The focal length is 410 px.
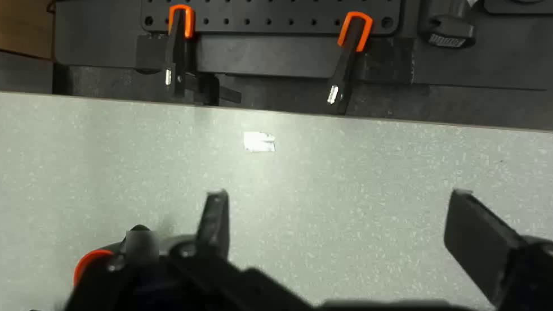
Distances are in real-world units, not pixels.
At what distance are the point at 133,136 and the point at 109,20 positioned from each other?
15.5 cm

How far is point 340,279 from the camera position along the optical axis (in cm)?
50.1

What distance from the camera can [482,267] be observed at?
0.139 m

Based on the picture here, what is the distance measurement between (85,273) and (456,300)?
46.3 cm

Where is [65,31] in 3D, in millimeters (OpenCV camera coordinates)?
(-288, -170, 552)

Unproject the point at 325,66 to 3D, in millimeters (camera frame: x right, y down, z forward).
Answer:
(53, -98, 457)

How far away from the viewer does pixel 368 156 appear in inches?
19.00

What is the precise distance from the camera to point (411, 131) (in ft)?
1.539

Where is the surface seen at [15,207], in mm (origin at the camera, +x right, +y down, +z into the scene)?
(-400, 79, 614)

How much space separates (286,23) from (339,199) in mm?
213

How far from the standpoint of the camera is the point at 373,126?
1.569ft

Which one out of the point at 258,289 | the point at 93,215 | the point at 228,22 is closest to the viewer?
the point at 258,289

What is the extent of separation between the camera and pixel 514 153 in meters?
0.446

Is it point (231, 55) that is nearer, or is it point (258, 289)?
point (258, 289)

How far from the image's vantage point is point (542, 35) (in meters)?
0.420

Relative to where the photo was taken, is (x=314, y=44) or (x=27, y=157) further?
(x=27, y=157)

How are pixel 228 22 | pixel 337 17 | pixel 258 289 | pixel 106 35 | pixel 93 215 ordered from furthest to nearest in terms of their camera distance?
pixel 93 215 > pixel 106 35 > pixel 228 22 > pixel 337 17 > pixel 258 289

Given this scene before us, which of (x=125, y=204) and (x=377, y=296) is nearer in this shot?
(x=377, y=296)

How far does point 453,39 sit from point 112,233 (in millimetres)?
492

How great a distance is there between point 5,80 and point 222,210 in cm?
136.7

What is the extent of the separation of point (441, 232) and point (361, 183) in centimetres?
10.1

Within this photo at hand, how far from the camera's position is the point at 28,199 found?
0.606m

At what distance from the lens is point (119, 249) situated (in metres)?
0.510
